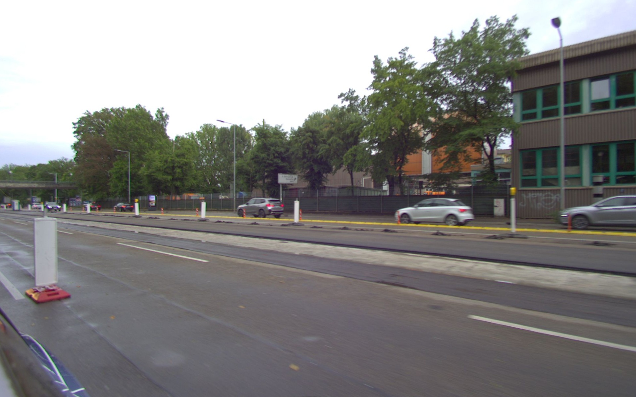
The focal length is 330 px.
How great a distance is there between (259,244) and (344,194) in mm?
25126

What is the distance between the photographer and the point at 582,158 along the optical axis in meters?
20.1

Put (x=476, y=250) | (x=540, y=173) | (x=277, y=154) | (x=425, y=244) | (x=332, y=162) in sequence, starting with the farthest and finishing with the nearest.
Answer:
(x=277, y=154) > (x=332, y=162) > (x=540, y=173) > (x=425, y=244) > (x=476, y=250)

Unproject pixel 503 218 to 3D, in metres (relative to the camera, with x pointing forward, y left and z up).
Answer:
(20.66, -11.92, -1.26)

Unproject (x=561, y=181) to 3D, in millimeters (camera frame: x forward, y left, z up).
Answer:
(20736, -15610, 969)

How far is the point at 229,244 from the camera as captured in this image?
1038cm

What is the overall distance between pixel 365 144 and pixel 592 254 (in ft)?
67.0

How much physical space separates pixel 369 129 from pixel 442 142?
205 inches

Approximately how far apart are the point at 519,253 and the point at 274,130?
110ft

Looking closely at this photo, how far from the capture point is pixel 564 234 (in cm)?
1062

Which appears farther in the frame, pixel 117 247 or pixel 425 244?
pixel 117 247

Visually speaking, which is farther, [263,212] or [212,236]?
[263,212]

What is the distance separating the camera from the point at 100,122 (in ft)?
237

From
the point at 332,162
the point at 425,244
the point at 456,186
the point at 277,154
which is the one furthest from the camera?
the point at 277,154

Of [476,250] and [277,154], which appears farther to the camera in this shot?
[277,154]

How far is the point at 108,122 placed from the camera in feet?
250

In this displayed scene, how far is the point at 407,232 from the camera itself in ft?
37.5

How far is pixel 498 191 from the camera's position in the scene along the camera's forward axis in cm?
2314

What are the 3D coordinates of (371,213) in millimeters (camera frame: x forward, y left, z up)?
(29663, -5286, -1382)

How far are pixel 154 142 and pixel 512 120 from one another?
66.4m

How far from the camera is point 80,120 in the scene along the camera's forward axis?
77.2 metres

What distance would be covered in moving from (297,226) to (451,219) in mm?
7821

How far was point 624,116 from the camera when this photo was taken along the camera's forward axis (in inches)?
738
